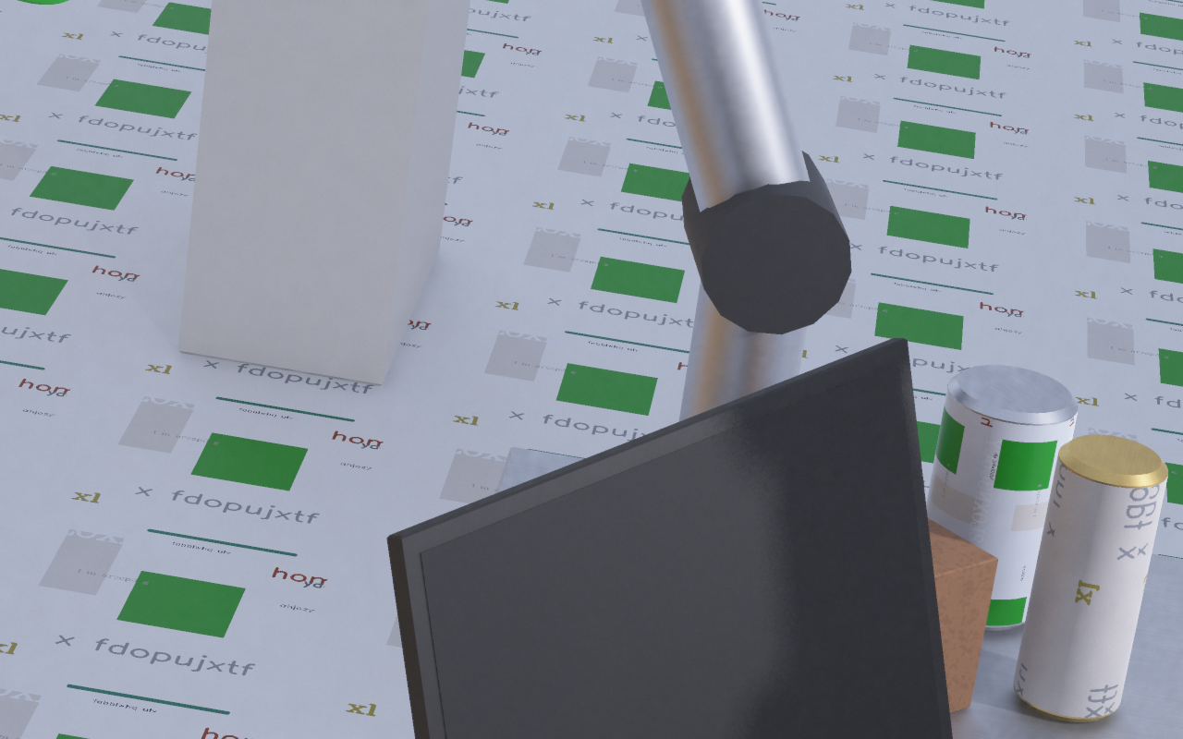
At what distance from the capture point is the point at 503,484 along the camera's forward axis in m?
2.060

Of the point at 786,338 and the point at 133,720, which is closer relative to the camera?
the point at 786,338

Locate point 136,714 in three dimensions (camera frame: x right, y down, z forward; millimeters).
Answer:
(-413, 313, 3537)

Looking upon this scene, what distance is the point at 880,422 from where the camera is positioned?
1747mm

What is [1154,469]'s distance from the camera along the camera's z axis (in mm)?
1854

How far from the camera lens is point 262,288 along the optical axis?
424.7 centimetres

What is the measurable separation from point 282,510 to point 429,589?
96.72 inches

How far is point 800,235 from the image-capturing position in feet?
6.346

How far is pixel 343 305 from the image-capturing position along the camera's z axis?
424.3 cm

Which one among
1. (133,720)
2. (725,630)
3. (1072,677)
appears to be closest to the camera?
(725,630)

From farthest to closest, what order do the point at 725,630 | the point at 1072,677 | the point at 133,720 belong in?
the point at 133,720
the point at 1072,677
the point at 725,630

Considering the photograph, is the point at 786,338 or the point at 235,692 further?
the point at 235,692

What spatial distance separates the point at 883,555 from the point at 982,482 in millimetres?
201

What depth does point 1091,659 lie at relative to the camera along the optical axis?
1878 mm

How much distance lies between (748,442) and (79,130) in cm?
329.9

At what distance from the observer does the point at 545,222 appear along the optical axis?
4.800 m

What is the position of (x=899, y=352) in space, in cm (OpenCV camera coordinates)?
(13.9, -0.8, 175.8)

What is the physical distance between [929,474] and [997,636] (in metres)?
2.291

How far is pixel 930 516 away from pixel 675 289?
105.79 inches

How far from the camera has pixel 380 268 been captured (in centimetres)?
422.2

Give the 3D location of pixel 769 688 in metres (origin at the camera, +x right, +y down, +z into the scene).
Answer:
(0.077, 0.139, 1.690)

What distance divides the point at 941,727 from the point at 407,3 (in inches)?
94.59
